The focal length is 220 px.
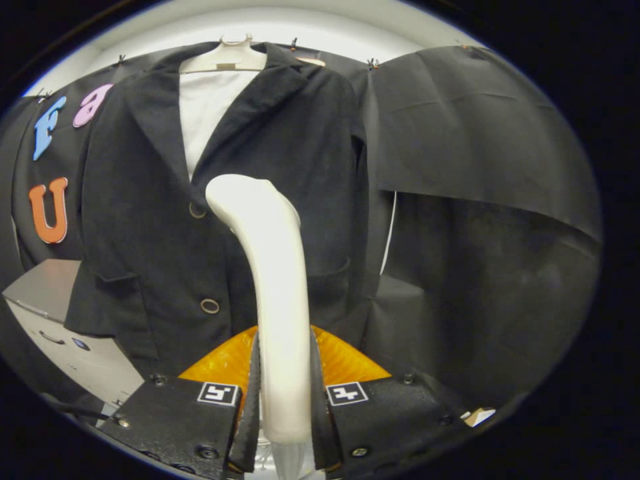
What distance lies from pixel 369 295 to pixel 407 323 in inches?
8.75

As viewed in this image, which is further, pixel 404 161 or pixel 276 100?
pixel 404 161

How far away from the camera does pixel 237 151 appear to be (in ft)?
0.625

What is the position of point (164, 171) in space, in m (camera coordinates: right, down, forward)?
(-0.146, -0.078, 0.156)

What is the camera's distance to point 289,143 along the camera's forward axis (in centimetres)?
21.3

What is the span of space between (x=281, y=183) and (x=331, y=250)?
0.100m

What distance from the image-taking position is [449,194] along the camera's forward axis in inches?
20.33

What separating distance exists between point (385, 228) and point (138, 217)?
2.681 feet

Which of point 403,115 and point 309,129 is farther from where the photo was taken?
point 403,115

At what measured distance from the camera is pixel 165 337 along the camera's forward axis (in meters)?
0.180

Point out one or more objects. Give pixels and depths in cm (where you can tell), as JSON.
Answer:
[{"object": "black jacket", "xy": [149, 220], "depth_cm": 16.5}, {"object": "white garment steamer", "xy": [272, 267]}, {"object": "white hanger", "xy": [226, 59]}, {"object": "white inner garment", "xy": [205, 110], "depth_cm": 17.2}]

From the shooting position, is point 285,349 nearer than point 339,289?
Yes

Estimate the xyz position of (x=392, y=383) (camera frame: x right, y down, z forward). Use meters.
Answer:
(0.034, 0.068, 0.066)

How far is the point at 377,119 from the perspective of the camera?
2.426 ft

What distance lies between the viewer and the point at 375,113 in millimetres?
743

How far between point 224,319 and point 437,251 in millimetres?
716

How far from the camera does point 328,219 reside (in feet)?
0.787

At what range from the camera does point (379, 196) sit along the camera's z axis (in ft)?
2.617
